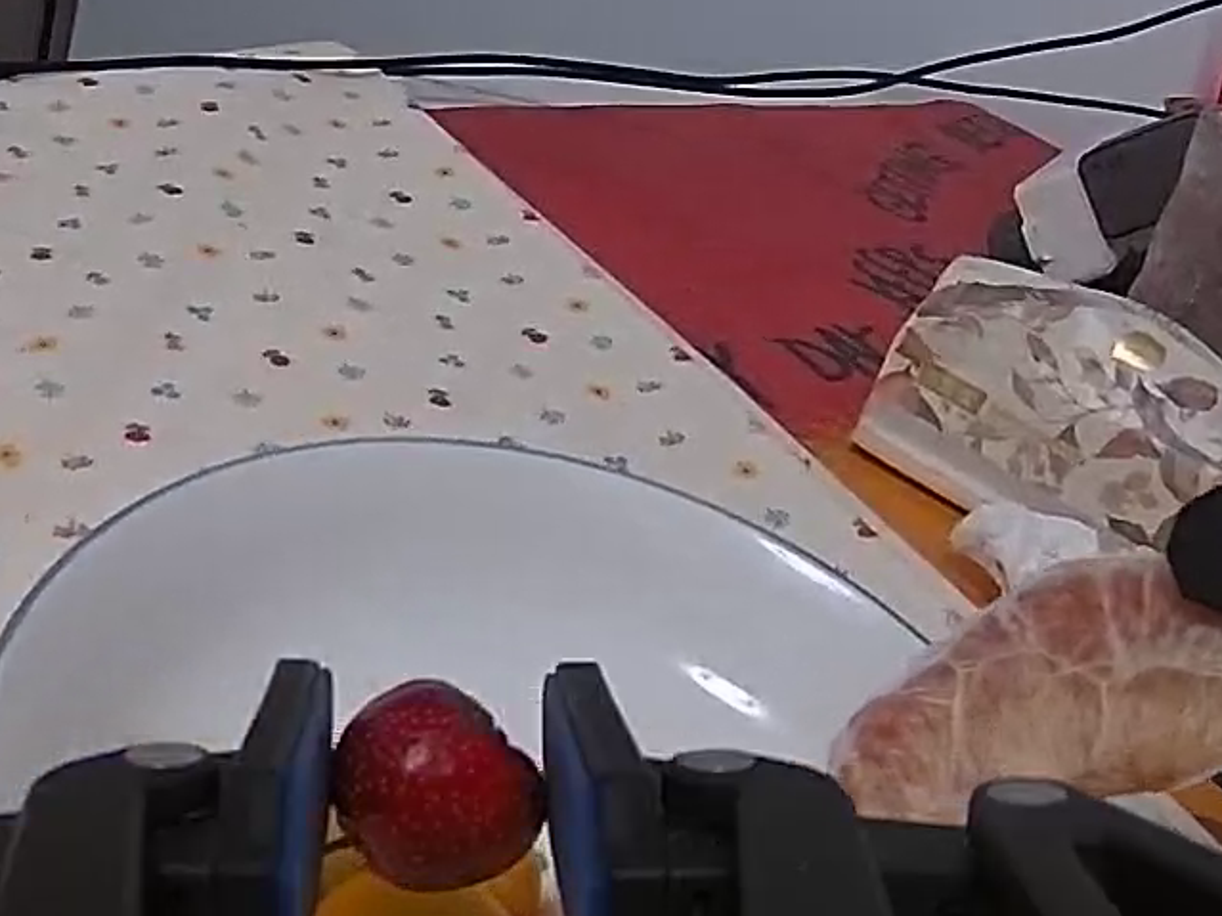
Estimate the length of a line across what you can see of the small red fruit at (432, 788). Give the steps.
True span ≈ 1.8 cm
Endpoints: (354, 846), (505, 736)
Apparent span = √((505 − 354)² + (846 − 736)²) = 187 px
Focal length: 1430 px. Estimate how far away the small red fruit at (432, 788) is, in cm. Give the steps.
Distance = focal length × true span ÷ apparent span = 1430 × 1.8 ÷ 187 = 13.8 cm
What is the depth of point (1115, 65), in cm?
78.5
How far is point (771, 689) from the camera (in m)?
0.291
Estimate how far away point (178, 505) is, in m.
0.264
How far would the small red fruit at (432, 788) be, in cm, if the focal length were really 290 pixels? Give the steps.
Distance = focal length × true span ÷ apparent span = 290 × 1.8 ÷ 187 = 2.8 cm
